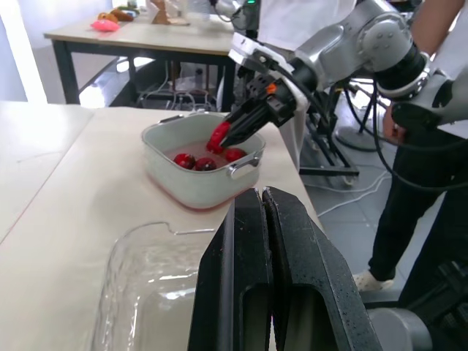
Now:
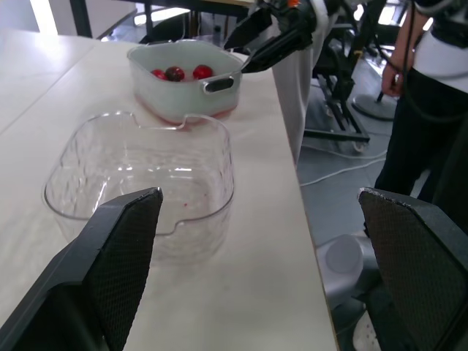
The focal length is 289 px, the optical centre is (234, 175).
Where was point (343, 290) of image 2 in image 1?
out of view
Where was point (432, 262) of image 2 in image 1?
on the gripper
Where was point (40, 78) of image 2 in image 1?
[40, 160]
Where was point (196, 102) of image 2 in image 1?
[222, 187]
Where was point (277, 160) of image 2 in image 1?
hidden
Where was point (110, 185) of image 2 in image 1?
[140, 302]
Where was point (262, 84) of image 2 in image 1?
[273, 147]
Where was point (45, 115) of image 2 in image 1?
[52, 210]
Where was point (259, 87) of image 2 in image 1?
[271, 151]
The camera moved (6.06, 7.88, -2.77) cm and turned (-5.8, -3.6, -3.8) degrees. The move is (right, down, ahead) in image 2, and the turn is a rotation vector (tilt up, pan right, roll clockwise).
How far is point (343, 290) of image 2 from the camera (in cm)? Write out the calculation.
Same point in image 1: out of view, so can't triangulate
Estimated depth: about 42.7 cm
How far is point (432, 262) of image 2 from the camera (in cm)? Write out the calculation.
Same point in image 1: it moves with the camera, so can't triangulate
Estimated depth: about 6.5 cm
